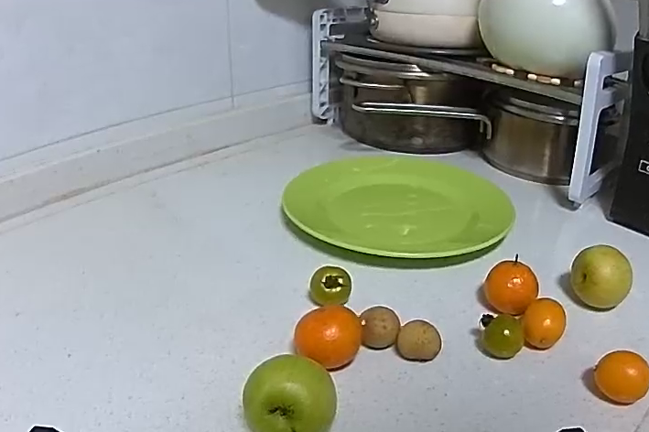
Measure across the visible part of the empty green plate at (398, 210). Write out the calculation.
True span ≈ 21.8 cm
Edges: (279, 206), (515, 216)
Span in the image = √((515 − 279)² + (216 − 206)²) = 236 px
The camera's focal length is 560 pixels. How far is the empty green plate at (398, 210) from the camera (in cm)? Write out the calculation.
Distance = focal length × true span / span in the image = 560 × 21.8 / 236 = 51.7 cm
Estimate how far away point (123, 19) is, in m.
0.565
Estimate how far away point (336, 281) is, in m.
0.400
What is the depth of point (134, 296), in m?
0.423
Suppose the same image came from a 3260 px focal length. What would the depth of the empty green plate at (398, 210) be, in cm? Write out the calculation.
Distance = focal length × true span / span in the image = 3260 × 21.8 / 236 = 301.1 cm
